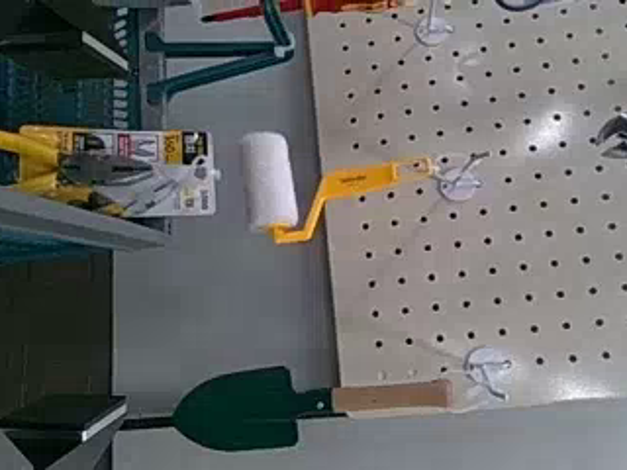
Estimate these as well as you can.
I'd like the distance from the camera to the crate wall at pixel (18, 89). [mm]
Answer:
370 millimetres
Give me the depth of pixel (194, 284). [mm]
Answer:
476 millimetres
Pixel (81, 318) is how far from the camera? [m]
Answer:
0.480 metres
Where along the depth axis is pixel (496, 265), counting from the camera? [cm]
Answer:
39.6 centimetres
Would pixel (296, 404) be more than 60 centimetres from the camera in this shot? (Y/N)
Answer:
N
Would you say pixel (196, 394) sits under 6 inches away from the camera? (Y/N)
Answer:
N
